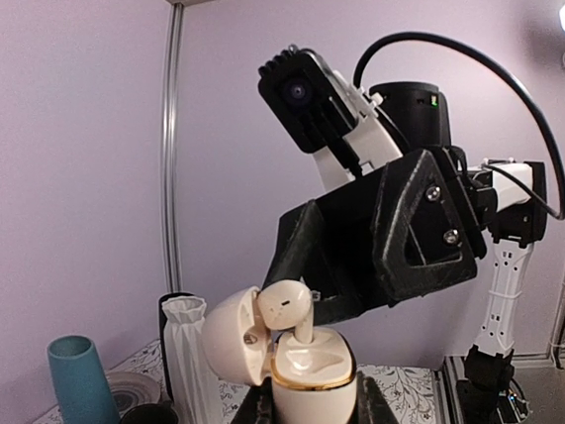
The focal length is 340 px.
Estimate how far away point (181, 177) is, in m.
0.854
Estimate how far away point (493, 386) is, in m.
0.475
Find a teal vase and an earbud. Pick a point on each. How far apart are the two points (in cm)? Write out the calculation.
Teal vase: at (89, 411), depth ~ 33.3 cm
Earbud: at (284, 304), depth ~ 8.0 cm
Difference across the image ~ 37.3 cm
Depth difference = 33.3 - 8.0 = 25.3 cm
Distance = sqrt(difference across the image**2 + depth difference**2) = sqrt(37.3**2 + 25.3**2) = 45.1 cm
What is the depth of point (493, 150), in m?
0.659
